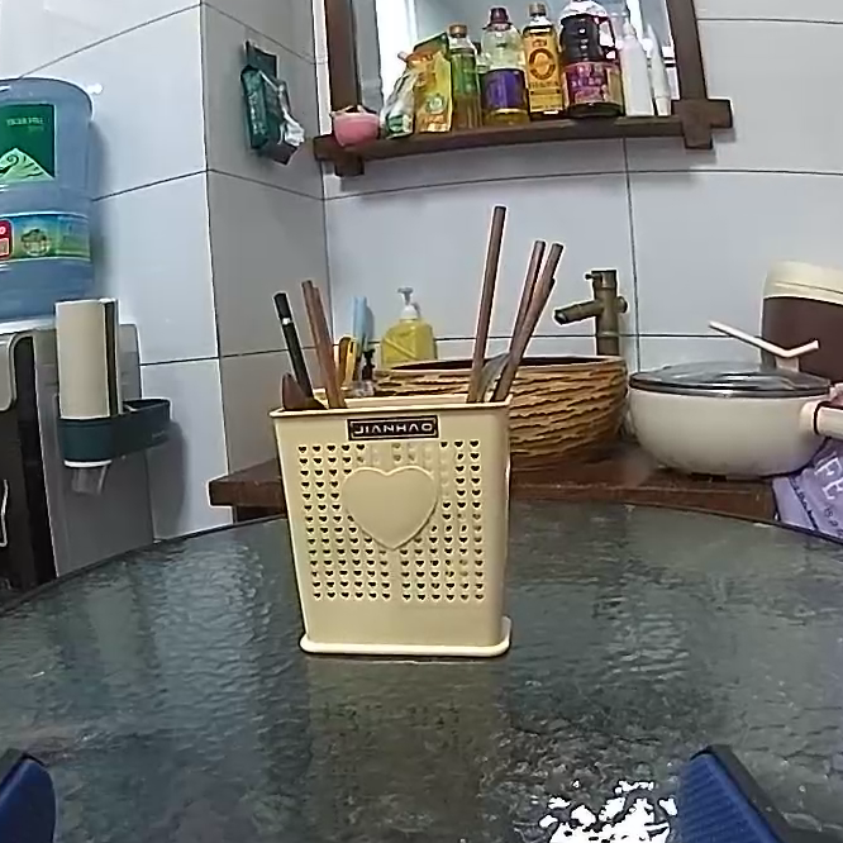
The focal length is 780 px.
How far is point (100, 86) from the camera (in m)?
1.139
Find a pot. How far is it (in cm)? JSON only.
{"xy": [696, 415], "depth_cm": 88.3}
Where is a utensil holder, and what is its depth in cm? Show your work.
Pixel: (395, 484)
Edges: (390, 398), (390, 655)
Size in the image = 655 - 398 = 257 px
Actual size: about 16.1 cm
Depth = focal length * actual size / size in the image = 780 * 16.1 / 257 = 48.9 cm
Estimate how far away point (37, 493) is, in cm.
104.8
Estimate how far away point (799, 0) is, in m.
1.000
